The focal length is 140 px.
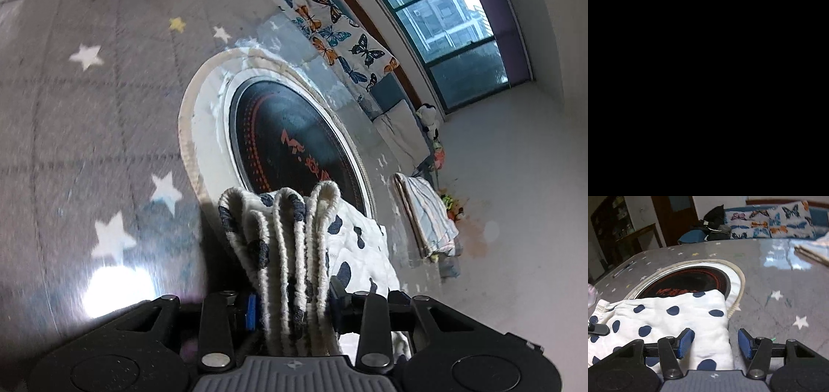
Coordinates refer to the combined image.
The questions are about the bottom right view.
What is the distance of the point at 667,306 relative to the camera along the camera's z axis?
200 mm

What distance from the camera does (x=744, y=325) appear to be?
192mm

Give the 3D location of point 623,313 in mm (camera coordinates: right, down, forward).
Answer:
(-146, 32, 212)

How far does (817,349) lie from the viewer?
12.6 cm

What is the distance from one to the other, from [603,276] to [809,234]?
16.492ft

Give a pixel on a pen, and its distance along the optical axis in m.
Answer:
[622,271], 0.589 m

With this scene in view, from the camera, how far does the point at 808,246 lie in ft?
1.00

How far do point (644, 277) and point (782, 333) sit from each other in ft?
1.38

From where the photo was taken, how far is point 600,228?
10.750 ft

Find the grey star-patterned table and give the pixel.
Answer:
(800, 298)

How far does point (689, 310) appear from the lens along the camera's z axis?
0.19 metres

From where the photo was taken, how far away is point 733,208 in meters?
1.70

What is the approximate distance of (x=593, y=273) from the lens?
3.32m

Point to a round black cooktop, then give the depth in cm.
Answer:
(687, 283), 33.5 cm

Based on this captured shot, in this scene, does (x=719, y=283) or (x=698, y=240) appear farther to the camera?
(x=698, y=240)

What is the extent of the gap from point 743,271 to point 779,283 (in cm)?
9.2

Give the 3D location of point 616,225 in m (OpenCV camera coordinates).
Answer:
(-2.541, -1.889, 3.006)

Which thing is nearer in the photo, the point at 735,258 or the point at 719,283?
the point at 719,283

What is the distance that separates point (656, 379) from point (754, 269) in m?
0.30
